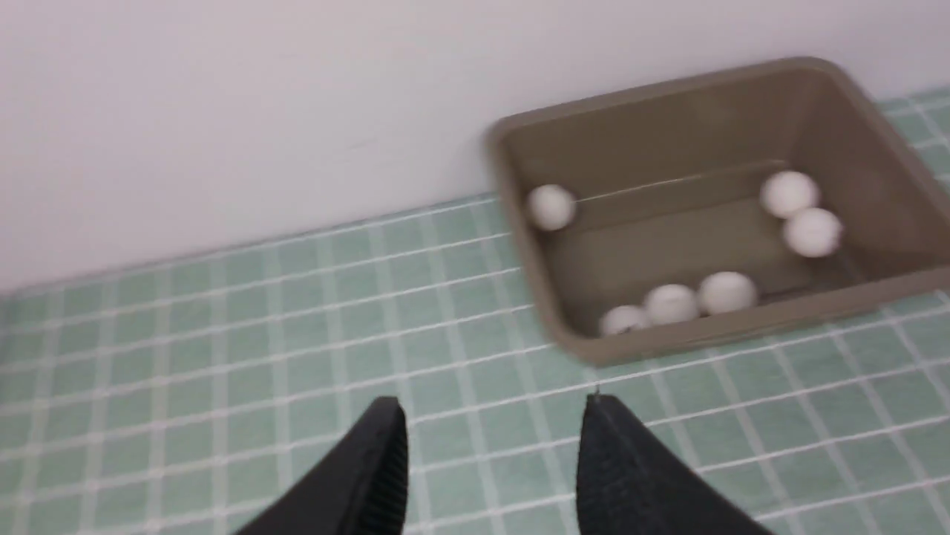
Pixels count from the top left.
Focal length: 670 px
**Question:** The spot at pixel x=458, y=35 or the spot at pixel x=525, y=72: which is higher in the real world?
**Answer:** The spot at pixel x=458, y=35

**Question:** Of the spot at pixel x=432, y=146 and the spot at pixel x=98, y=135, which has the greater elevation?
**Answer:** The spot at pixel x=98, y=135

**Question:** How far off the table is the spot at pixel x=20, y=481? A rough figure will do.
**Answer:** 0 in

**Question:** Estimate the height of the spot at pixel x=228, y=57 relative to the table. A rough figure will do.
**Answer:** 7 in

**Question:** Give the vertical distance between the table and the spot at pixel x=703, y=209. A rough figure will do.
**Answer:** 0 in

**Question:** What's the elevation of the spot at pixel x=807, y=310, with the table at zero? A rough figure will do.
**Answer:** 3 in

